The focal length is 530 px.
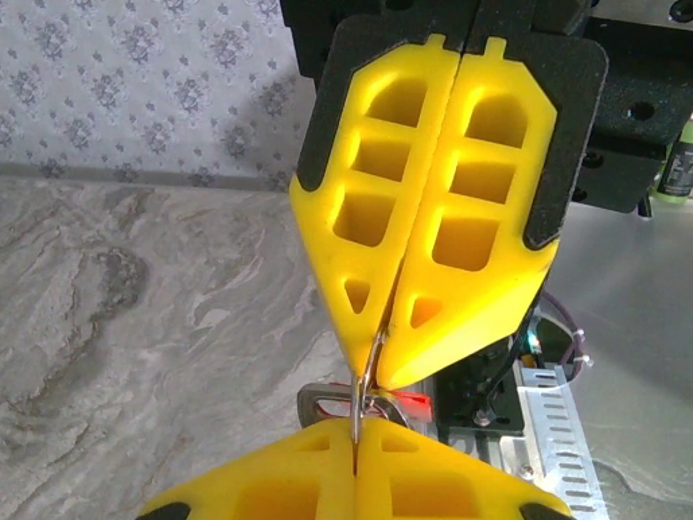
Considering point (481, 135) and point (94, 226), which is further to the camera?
point (94, 226)

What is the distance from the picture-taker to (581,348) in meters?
0.492

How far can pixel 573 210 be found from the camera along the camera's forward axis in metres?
0.683

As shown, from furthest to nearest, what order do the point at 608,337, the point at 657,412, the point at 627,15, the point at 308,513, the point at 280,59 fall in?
the point at 280,59
the point at 608,337
the point at 657,412
the point at 627,15
the point at 308,513

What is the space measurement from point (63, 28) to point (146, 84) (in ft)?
0.381

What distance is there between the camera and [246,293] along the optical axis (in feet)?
1.797

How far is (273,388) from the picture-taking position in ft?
1.492

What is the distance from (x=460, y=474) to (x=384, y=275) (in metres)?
0.037

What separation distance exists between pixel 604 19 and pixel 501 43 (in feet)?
0.119

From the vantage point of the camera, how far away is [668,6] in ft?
0.363

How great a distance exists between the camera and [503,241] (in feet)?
0.307

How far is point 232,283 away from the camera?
558mm

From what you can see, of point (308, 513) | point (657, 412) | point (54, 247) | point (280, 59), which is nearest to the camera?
point (308, 513)

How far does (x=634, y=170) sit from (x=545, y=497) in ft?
0.337

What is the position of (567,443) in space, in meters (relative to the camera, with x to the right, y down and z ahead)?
(0.177, 0.147, 0.422)

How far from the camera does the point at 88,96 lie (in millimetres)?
720

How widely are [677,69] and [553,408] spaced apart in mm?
382

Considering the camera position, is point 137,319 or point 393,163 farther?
point 137,319

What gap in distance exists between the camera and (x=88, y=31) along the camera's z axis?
2.181ft

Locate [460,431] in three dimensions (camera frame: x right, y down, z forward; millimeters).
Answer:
(92, 137, 424)

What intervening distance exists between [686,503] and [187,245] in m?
0.523

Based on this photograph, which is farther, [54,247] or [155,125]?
[155,125]

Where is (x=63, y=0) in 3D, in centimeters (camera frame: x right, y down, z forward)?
(-35.1, -32.1, 64.3)
